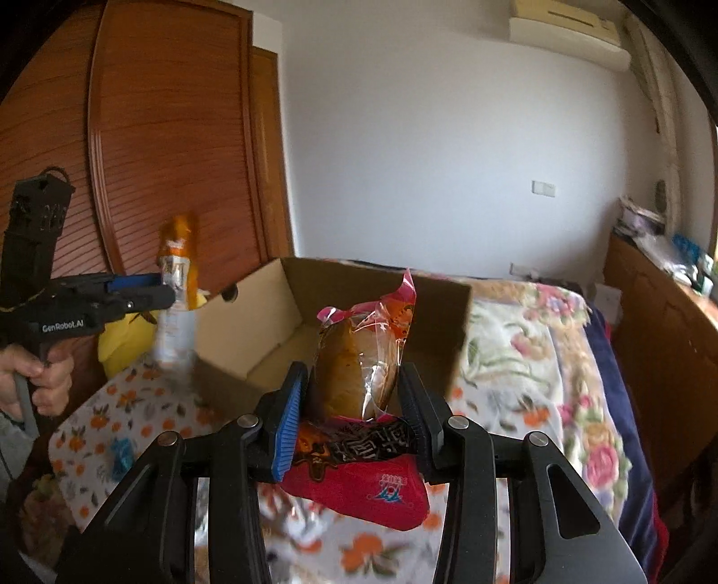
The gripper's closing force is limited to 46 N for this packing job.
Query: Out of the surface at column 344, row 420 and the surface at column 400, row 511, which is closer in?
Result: surface at column 400, row 511
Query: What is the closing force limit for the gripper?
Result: The gripper's closing force limit is 46 N.
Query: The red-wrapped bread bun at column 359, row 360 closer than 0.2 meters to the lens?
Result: Yes
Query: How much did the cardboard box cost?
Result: The photo can't show what the cardboard box cost, so I can't tell.
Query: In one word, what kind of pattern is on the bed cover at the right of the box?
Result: Floral
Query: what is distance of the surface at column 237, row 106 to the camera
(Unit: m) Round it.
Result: 0.89
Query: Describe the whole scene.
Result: In a room with a white wall, a gripper holds a packaged food item in front of an open cardboard box on a bed with patterned covers. On the left, a hand holds another gripper with a second package. Wooden furniture stands on both sides, and an air conditioner is mounted high on the wall.
